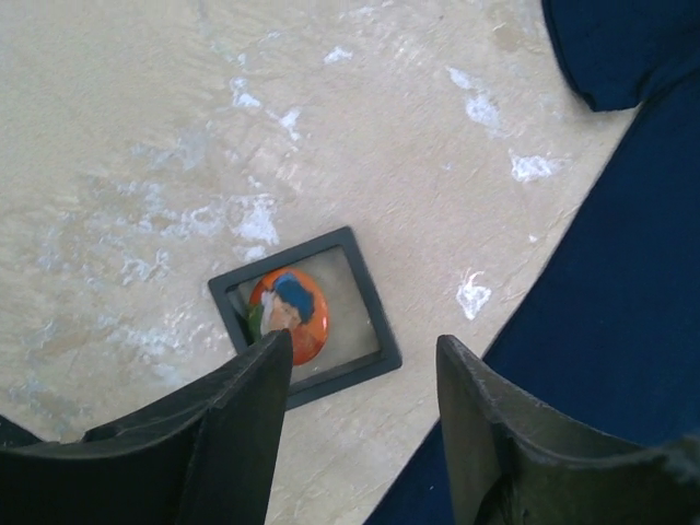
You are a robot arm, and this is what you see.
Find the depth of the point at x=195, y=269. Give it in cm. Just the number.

23.6

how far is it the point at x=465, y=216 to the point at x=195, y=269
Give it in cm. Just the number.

13.4

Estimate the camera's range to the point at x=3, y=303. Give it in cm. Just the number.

24.2

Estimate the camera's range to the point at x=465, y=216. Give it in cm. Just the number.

22.7

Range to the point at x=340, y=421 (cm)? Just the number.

23.8

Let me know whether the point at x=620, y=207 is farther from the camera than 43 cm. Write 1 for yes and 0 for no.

0

